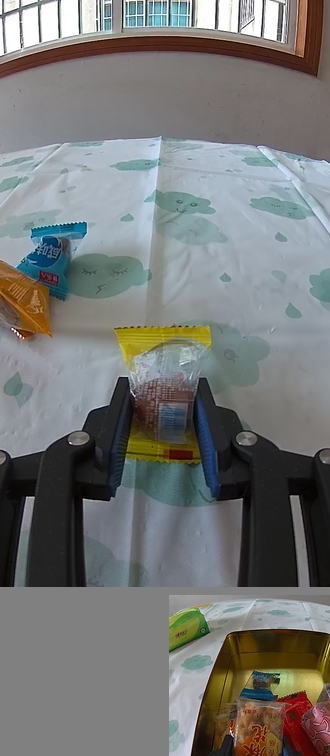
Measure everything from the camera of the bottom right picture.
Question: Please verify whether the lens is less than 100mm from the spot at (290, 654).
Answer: No.

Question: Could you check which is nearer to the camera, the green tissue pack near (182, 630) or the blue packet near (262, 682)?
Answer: The blue packet.

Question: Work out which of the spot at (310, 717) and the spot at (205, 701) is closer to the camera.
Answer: The spot at (310, 717).

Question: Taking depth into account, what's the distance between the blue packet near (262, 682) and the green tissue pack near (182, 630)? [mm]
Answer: ~247mm.

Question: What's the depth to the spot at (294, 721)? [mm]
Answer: ~140mm.

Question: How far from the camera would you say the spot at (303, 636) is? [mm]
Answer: ~220mm.

